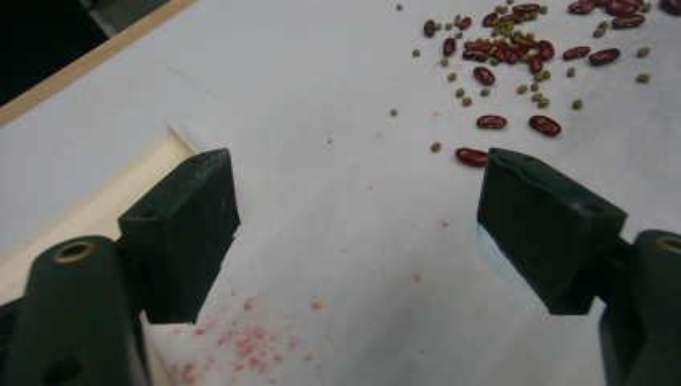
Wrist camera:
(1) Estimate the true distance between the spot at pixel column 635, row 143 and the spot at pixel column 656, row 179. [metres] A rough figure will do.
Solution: Best guess: 0.02 metres.
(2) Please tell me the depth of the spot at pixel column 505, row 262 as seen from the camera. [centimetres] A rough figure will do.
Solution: I'd estimate 14 centimetres.
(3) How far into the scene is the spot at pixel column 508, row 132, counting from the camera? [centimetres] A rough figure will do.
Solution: 18 centimetres.
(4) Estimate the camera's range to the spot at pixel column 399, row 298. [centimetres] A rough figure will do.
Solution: That's 15 centimetres.
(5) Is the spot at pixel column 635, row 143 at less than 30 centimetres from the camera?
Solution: Yes
